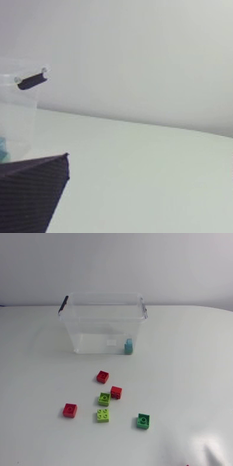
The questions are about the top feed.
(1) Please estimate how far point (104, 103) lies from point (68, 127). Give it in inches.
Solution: ~6 in
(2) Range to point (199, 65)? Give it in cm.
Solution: ~76 cm
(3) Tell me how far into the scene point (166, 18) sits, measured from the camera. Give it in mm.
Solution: ~727 mm
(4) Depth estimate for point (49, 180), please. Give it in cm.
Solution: ~9 cm
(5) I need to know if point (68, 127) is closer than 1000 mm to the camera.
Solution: yes
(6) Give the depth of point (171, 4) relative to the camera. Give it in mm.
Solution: ~713 mm
